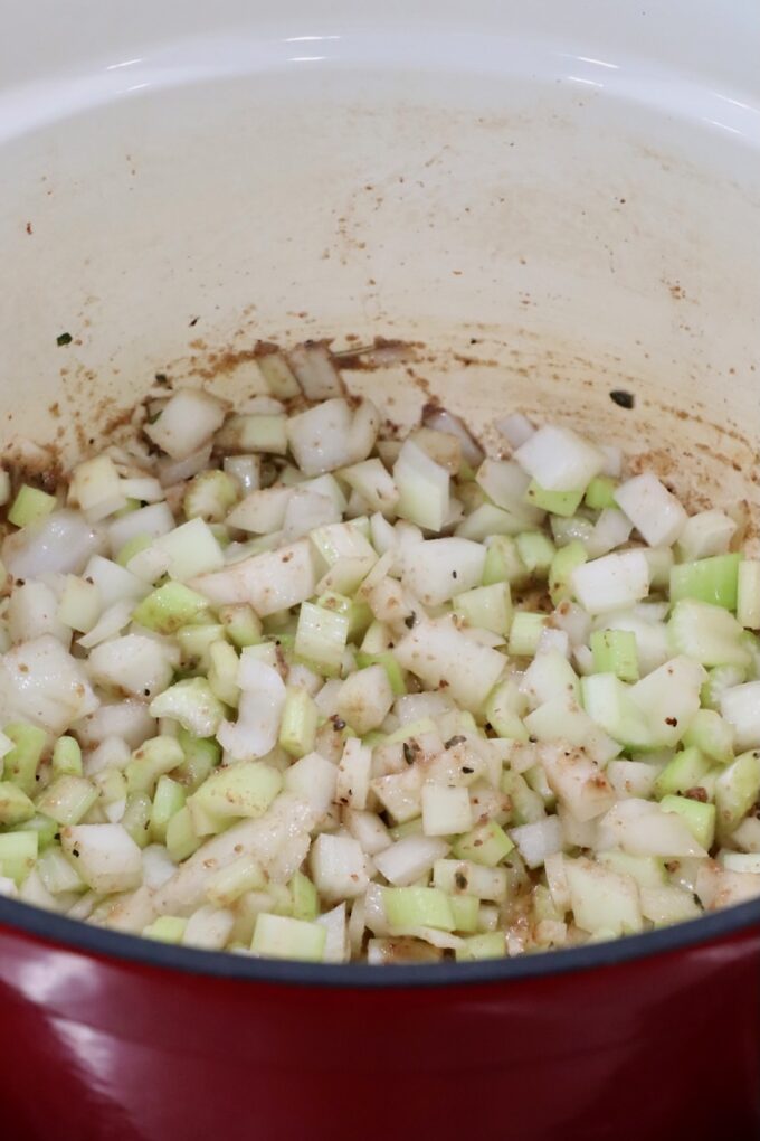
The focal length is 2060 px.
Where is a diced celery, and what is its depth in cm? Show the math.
Pixel: (237, 791)
Edge pixels: (188, 804), (282, 779)
Size in pixels = sqrt((282 - 188)^2 + (804 - 779)^2) = 97 px
Actual size ≈ 1.8 cm
Distance = focal length * actual size / size in pixels = 2060 * 1.8 / 97 = 38.2 cm
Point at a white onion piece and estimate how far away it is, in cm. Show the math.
Pixel: (264, 580)
Edge pixels: (192, 588), (313, 571)
Size in pixels = sqrt((313 - 192)^2 + (588 - 571)^2) = 122 px
Actual size ≈ 2.5 cm
Distance = focal length * actual size / size in pixels = 2060 * 2.5 / 122 = 42.2 cm
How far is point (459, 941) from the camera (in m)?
0.371
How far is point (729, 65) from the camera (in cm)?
39.3
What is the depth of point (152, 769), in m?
0.398
